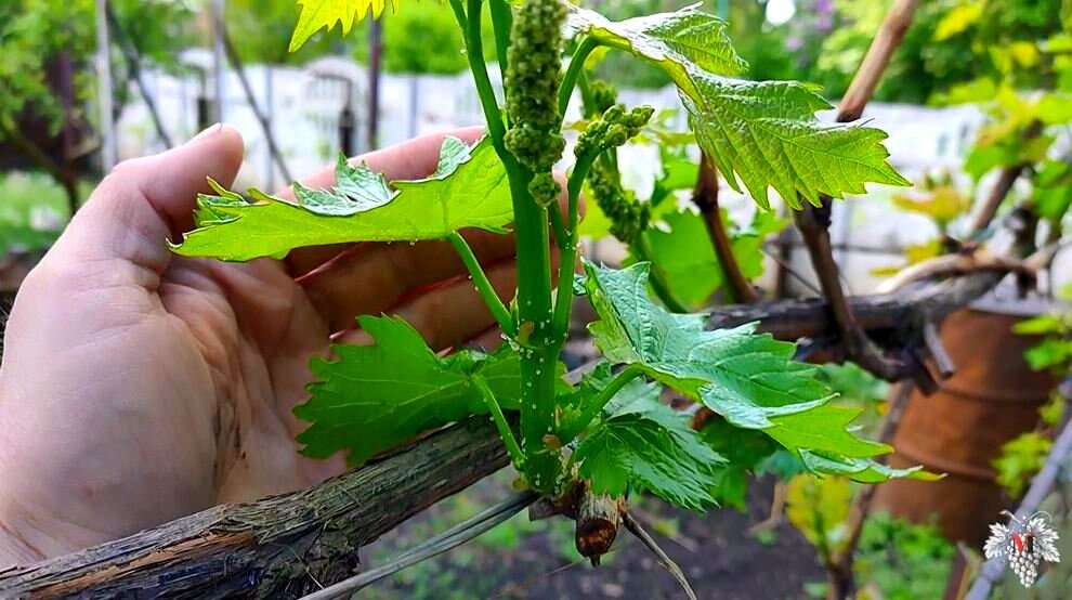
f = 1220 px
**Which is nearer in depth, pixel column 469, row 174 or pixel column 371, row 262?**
pixel column 469, row 174

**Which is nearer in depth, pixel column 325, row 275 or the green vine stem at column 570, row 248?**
the green vine stem at column 570, row 248

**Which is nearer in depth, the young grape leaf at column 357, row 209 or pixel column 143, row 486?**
the young grape leaf at column 357, row 209

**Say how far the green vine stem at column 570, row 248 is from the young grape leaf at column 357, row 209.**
around 6.6cm

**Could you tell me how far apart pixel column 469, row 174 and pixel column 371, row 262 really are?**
around 17.1cm

